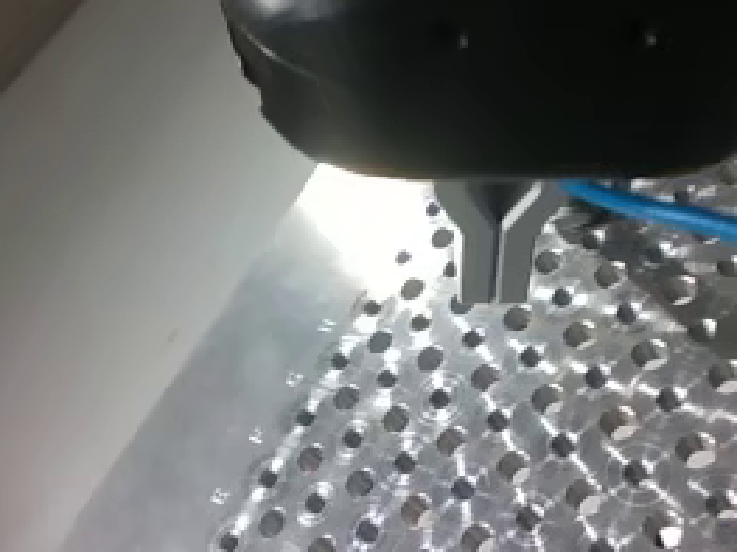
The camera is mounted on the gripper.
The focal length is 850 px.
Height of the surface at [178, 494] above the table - 0 mm
